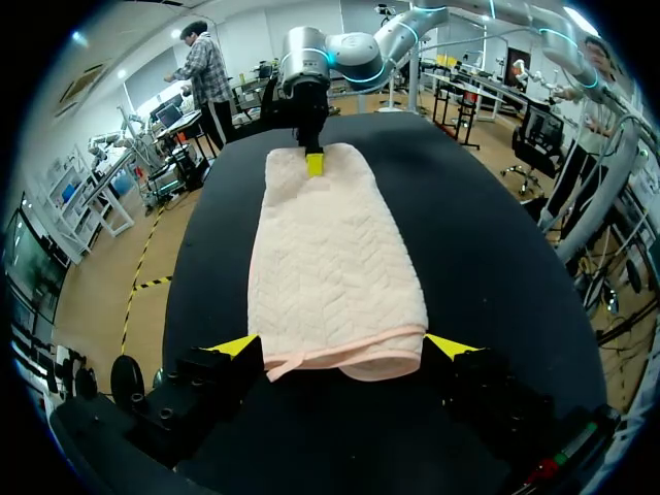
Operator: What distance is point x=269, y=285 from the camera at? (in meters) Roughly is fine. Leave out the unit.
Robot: 0.24
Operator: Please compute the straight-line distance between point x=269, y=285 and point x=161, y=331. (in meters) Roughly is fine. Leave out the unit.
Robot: 1.34
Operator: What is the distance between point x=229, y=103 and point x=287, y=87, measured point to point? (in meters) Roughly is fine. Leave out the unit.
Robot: 1.75
